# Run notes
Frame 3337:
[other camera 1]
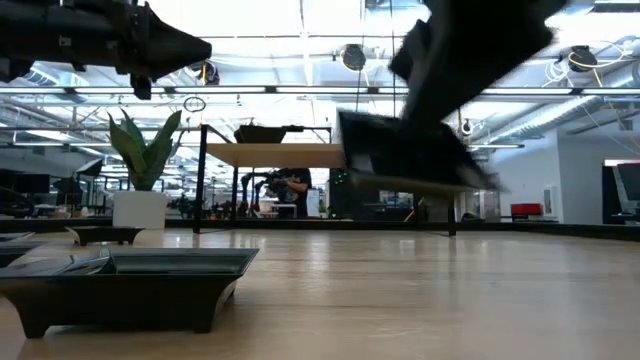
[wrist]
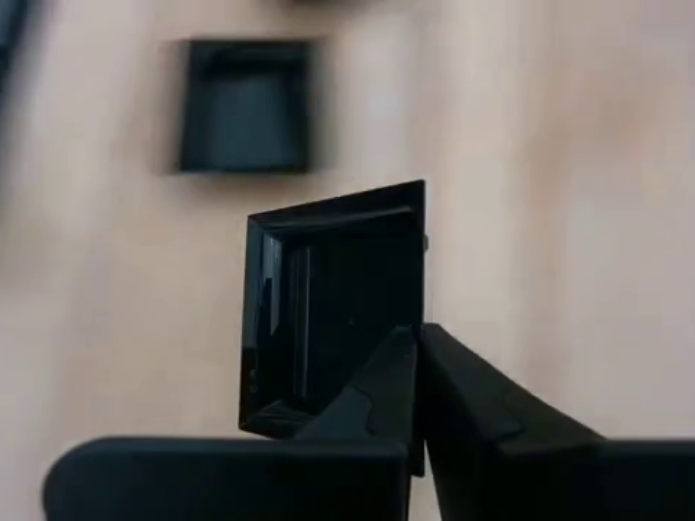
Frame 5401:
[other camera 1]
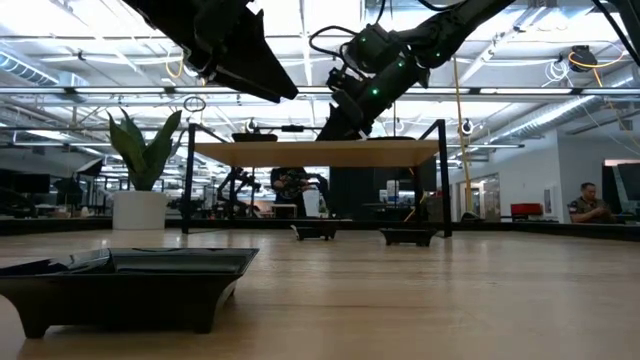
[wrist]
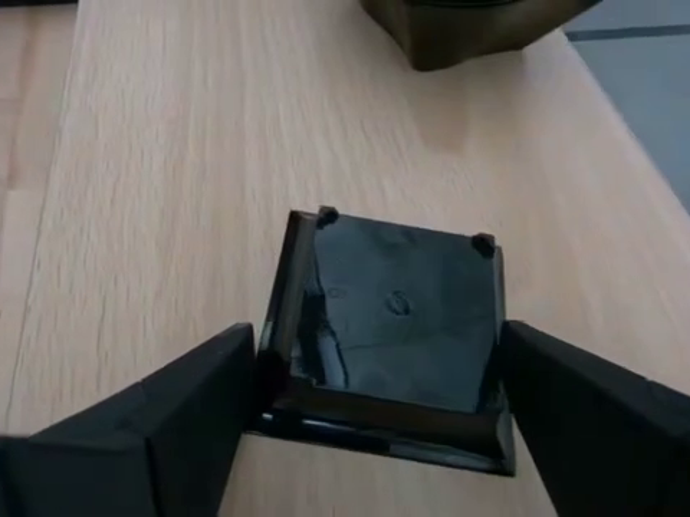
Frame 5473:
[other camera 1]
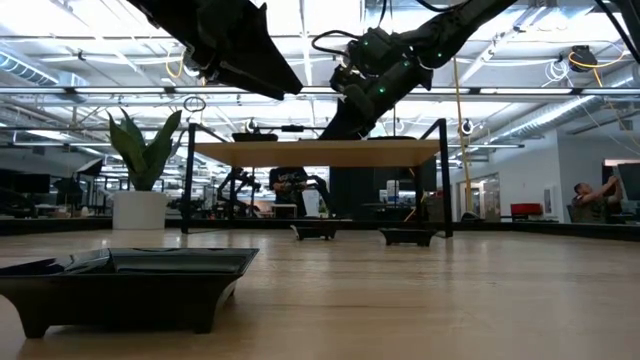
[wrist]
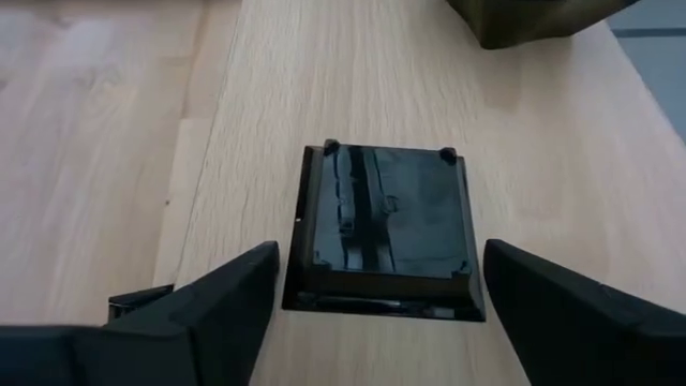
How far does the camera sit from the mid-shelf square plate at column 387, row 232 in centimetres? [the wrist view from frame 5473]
10.3
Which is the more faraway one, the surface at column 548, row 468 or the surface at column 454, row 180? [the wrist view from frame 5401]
surface at column 454, row 180
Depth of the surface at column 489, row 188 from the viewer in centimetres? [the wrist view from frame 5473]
11.8
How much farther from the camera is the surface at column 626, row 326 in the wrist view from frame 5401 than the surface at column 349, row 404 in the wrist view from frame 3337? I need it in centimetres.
5.3
